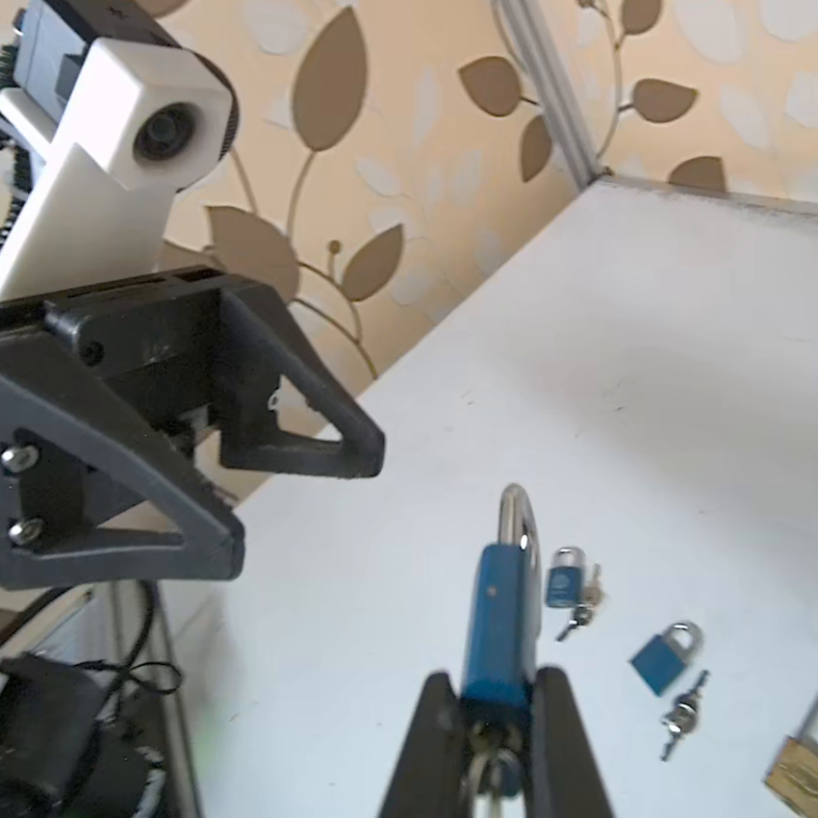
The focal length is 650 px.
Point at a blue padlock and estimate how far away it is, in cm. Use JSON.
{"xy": [670, 651], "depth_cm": 39.2}
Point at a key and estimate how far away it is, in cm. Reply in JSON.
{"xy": [682, 720], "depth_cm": 36.7}
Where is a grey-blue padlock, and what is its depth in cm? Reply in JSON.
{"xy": [567, 563], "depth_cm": 47.7}
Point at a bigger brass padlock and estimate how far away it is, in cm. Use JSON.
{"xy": [811, 772], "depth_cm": 31.7}
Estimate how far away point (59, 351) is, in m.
0.171
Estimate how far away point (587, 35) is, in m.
0.782
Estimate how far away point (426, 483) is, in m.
0.611
